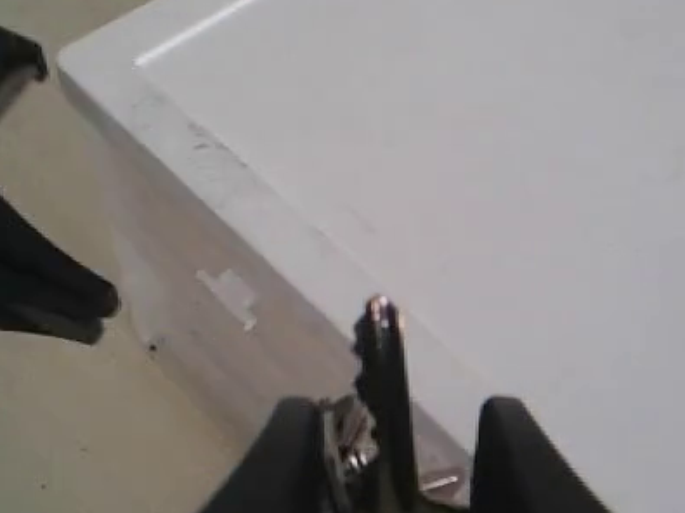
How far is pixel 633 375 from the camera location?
0.248 m

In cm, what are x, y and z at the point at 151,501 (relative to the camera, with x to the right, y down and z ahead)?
(-9.7, 12.5, 45.2)

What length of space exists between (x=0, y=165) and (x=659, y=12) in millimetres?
407

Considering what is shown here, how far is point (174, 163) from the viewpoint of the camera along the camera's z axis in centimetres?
27.6

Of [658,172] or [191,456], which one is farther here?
[191,456]

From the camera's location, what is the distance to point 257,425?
1.414 feet

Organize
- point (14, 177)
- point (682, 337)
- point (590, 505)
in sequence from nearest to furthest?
point (590, 505) → point (682, 337) → point (14, 177)

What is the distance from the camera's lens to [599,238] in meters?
0.272

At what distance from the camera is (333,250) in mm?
265

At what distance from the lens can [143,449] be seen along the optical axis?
0.466 meters

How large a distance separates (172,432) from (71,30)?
1.018 ft

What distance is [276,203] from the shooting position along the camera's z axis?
0.271 metres

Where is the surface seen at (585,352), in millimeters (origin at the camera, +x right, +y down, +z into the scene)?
(72, 29, 252)

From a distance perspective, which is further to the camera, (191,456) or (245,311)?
(191,456)

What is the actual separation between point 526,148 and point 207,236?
11.3cm

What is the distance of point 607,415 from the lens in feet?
0.793

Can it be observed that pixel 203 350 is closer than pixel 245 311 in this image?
No

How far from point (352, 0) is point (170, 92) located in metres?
0.079

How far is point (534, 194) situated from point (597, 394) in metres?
0.071

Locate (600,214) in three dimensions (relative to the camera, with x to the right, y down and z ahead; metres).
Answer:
(0.085, -0.014, 0.277)

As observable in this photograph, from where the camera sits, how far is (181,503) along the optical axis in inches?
17.81

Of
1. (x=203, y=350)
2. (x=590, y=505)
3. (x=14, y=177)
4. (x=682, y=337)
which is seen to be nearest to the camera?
(x=590, y=505)

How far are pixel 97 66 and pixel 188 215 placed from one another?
5.8 centimetres
